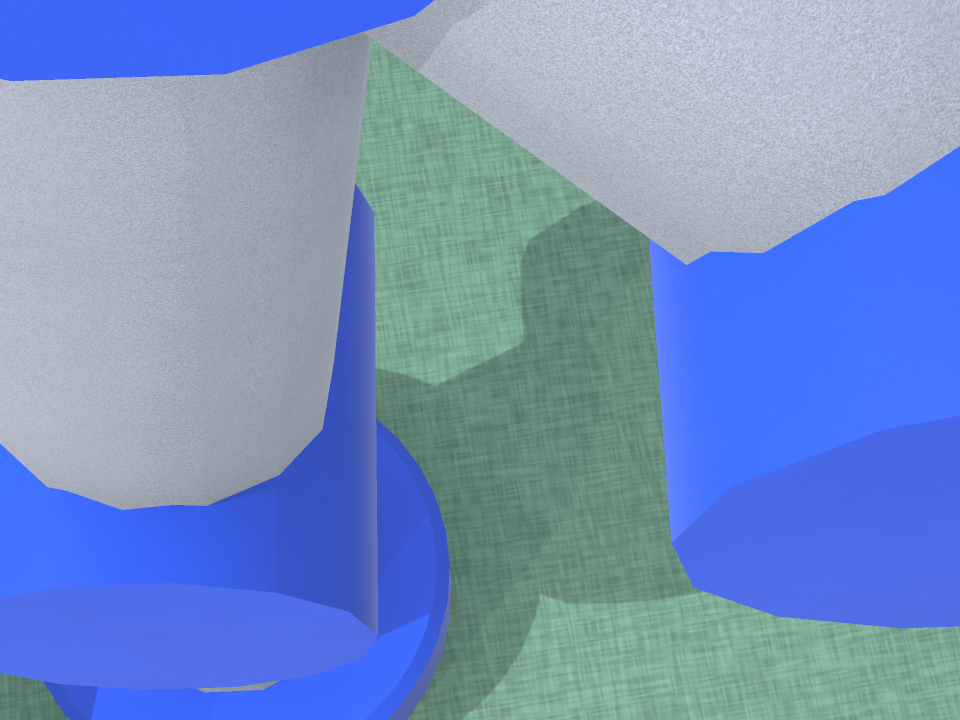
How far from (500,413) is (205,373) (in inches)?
12.02

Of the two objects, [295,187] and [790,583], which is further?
[295,187]

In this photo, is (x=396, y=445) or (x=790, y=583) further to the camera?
(x=396, y=445)

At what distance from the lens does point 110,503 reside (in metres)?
0.375

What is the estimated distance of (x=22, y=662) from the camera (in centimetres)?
43.0

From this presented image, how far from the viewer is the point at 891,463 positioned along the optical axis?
20.3 centimetres

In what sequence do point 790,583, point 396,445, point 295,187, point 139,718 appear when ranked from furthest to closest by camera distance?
point 396,445 → point 139,718 → point 295,187 → point 790,583

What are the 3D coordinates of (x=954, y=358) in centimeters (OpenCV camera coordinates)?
(5.0, 0.0, 19.2)

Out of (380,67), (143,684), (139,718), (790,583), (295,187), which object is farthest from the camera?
(380,67)

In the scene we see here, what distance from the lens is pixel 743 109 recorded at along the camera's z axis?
0.193 meters

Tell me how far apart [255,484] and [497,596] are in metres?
0.216

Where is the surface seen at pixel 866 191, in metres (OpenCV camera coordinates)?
(0.043, -0.019, 0.202)

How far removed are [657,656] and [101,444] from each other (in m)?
0.284

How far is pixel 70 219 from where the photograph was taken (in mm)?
255

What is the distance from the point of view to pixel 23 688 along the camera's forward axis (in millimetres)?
578

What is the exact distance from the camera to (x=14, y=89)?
22.4 centimetres

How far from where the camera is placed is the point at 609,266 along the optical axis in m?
0.635

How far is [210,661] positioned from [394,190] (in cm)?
25.3

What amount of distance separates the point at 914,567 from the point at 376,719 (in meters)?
0.321

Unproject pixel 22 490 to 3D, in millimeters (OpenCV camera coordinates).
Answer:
(-97, 28, 384)

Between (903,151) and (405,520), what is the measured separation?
1.239 feet

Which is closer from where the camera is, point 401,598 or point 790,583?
point 790,583

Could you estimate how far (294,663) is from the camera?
17.30 inches
